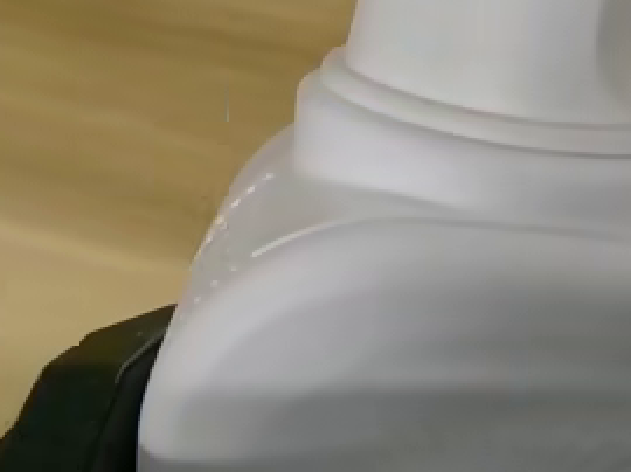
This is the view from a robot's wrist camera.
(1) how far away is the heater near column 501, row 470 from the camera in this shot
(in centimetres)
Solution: 6.9
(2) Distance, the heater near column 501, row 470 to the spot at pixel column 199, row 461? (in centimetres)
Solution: 2.3
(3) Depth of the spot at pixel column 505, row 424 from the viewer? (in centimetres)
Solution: 6.6
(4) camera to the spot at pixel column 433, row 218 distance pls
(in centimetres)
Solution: 6.5
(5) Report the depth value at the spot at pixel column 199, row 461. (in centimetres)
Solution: 6.8
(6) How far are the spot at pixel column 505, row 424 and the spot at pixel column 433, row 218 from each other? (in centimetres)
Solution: 1.6
